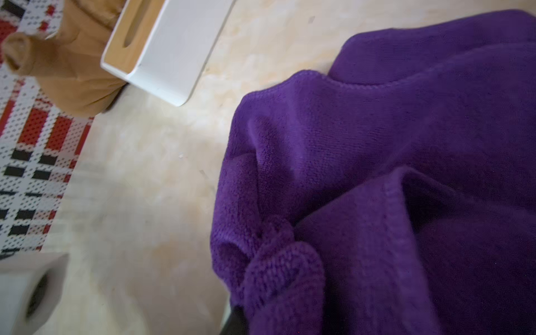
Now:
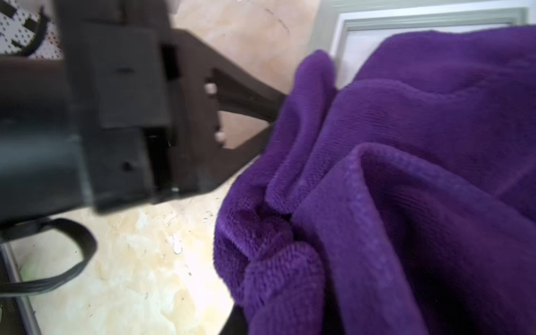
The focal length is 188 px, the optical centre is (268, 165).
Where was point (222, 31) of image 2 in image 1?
[167, 188]
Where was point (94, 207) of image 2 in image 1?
moved
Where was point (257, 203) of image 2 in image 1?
moved
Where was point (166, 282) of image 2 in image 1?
out of view
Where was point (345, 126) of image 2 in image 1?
moved
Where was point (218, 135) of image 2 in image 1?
moved
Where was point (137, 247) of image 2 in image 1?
out of view
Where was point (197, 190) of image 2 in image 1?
moved
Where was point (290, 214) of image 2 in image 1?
moved
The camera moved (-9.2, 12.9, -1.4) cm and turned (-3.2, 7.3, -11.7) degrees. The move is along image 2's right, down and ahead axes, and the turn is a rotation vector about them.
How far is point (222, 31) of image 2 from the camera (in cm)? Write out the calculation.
In image 1: (167, 188)
Lens distortion: small, but non-square pixels can throw off triangulation
Depth by eye ≈ 21.5 cm
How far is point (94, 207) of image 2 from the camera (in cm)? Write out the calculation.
In image 1: it moved, so can't triangulate
Depth by eye ≈ 5.3 cm
